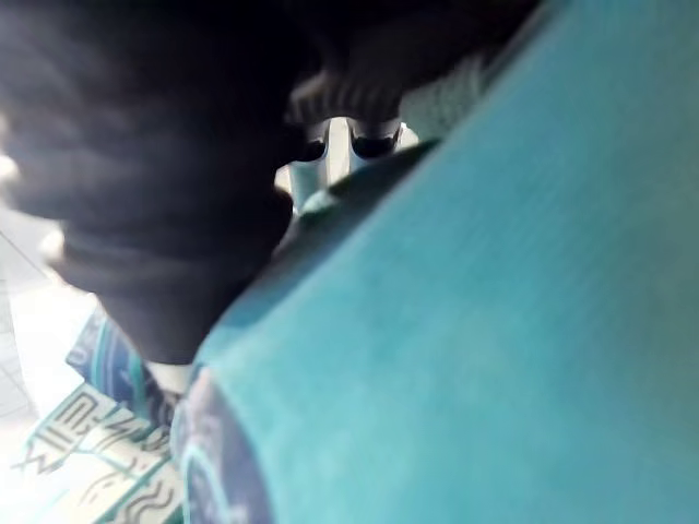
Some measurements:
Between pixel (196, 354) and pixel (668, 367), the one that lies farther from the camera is pixel (196, 354).
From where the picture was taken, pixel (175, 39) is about 35 millimetres away.
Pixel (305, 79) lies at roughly 47 millimetres from the camera.
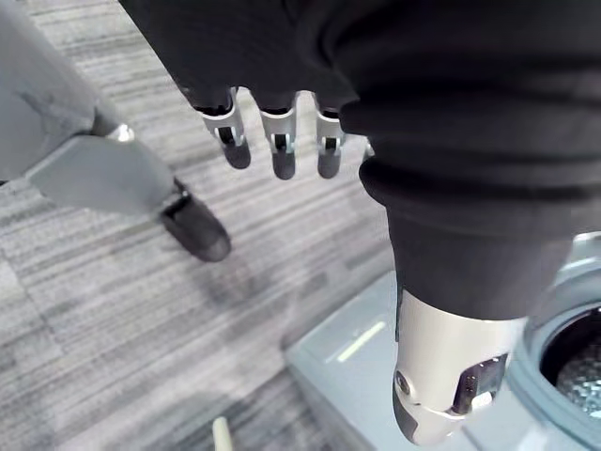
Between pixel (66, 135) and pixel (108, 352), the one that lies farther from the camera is pixel (108, 352).
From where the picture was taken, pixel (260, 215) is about 548 millimetres away.
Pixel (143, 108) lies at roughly 476 millimetres from the camera.
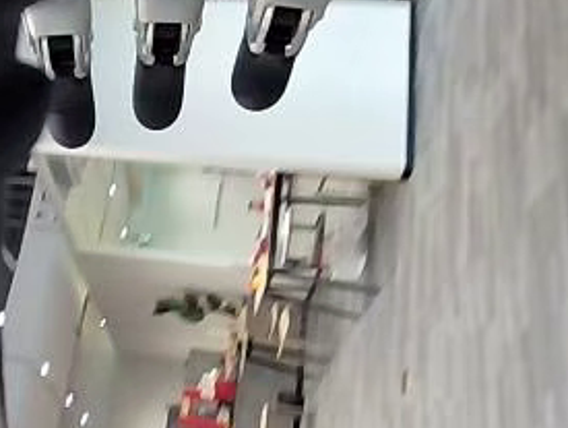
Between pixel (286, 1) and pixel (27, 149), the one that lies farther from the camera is pixel (286, 1).
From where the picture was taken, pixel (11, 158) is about 58 millimetres away.
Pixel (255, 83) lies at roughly 186 millimetres from the camera.
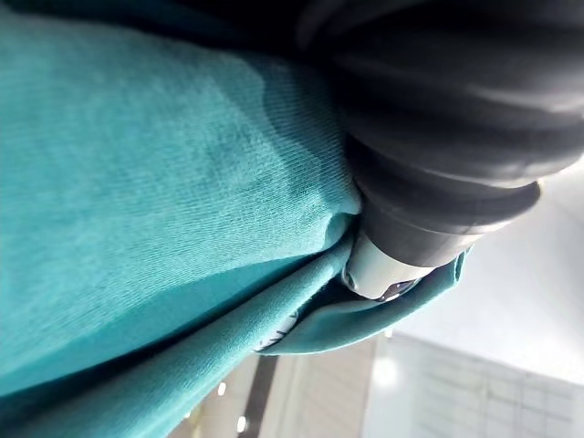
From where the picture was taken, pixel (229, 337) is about 72 millimetres away.
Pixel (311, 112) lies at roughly 66 millimetres from the camera.
